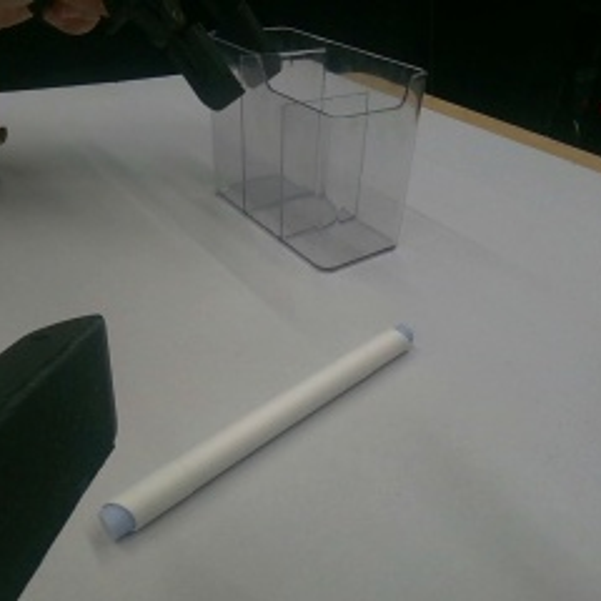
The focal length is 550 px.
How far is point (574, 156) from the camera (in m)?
0.531
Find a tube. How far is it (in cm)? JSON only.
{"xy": [259, 424], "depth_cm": 19.8}
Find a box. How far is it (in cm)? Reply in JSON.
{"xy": [326, 143], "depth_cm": 26.1}
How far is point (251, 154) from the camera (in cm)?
31.6
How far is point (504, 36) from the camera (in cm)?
159.2
